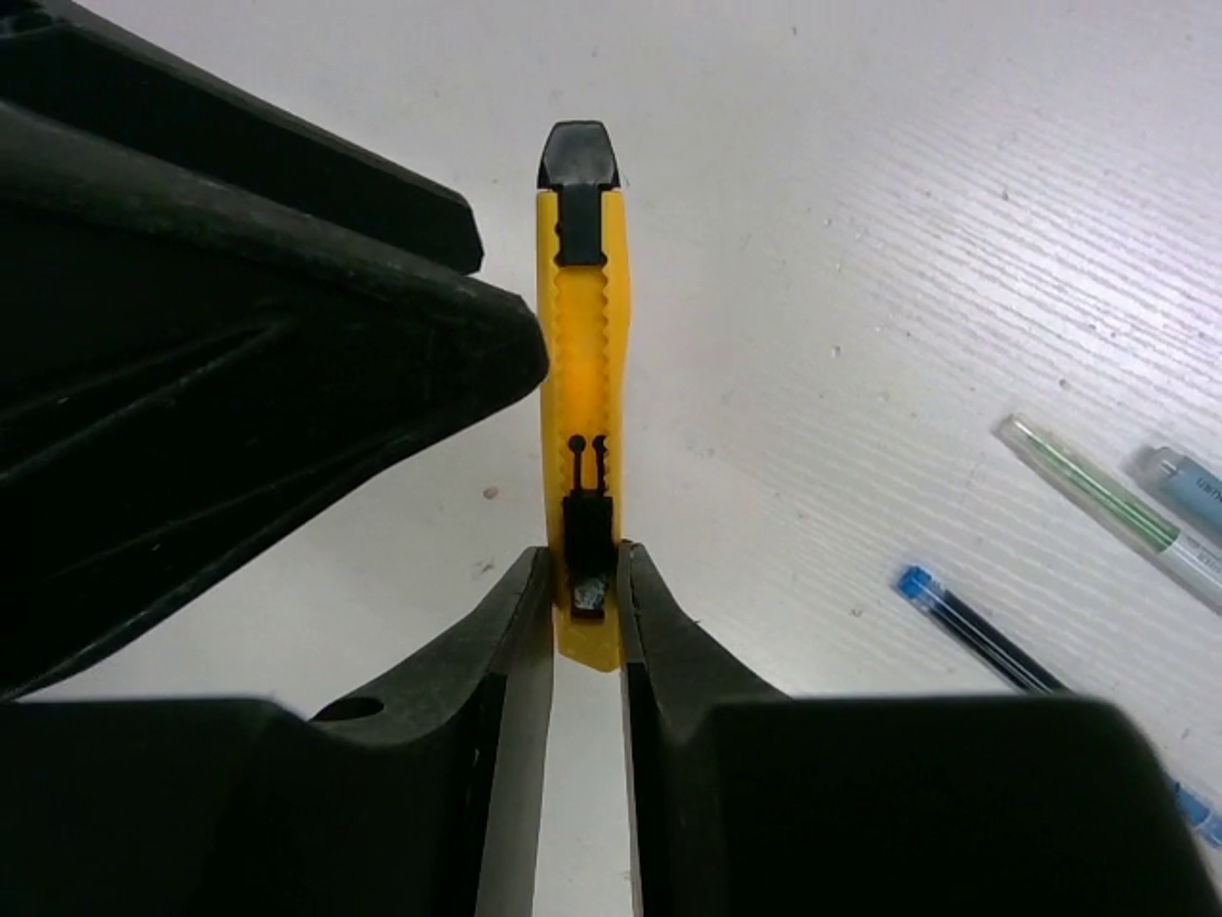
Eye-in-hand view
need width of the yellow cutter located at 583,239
About 1.4 cm

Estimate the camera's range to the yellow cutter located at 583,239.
About 12.1 cm

